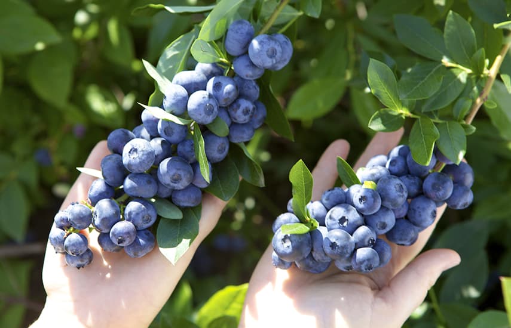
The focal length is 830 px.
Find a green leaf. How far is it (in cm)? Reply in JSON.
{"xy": [170, 9], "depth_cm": 36.5}
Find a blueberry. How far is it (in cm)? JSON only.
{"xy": [343, 218], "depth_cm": 36.9}
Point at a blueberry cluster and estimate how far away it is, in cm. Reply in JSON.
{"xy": [372, 213], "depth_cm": 37.0}
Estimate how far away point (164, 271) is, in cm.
41.1
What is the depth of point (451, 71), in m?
0.385
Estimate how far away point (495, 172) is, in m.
0.515
